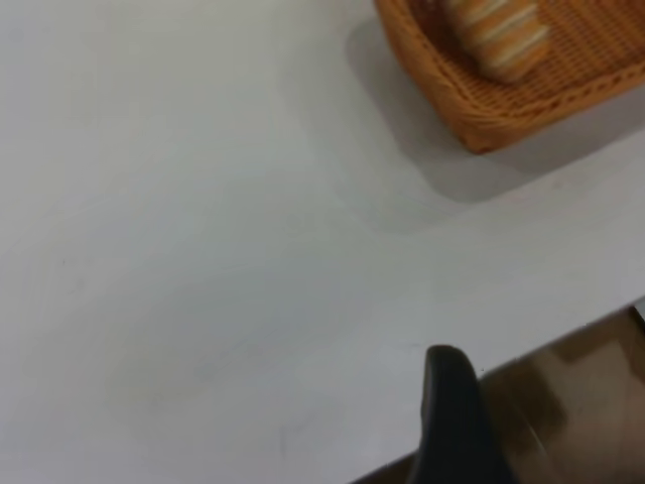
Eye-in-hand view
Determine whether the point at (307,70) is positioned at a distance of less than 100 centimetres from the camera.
Yep.
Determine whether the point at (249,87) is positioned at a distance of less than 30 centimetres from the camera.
Nope.
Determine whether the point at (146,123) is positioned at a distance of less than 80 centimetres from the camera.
Yep.
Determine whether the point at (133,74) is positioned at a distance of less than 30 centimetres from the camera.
Nope.
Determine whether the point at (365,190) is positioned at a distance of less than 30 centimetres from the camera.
Nope.
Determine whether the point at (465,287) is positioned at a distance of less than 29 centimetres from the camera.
Nope.
